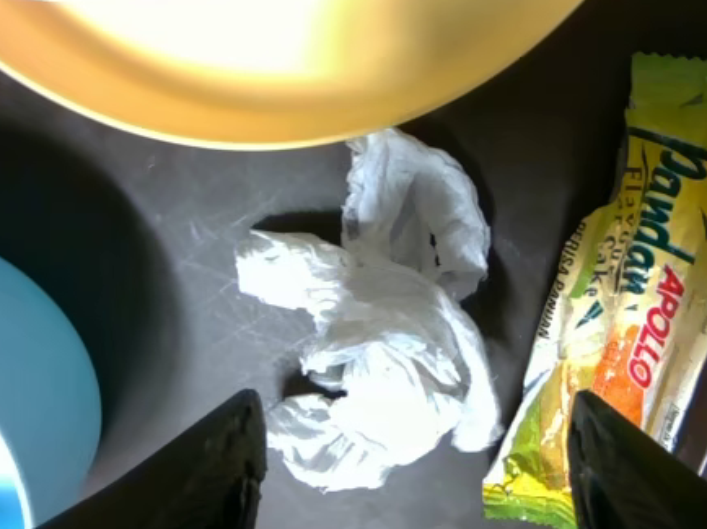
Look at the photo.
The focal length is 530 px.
The side offset from the fingertips to the yellow-green snack wrapper works out to 6.0 cm to the right.
Ignoring sideways offset, the yellow-green snack wrapper is ahead of the fingertips along the approach axis by 4.2 cm.
Distance from the fingertips to the tissue: 3.4 cm.
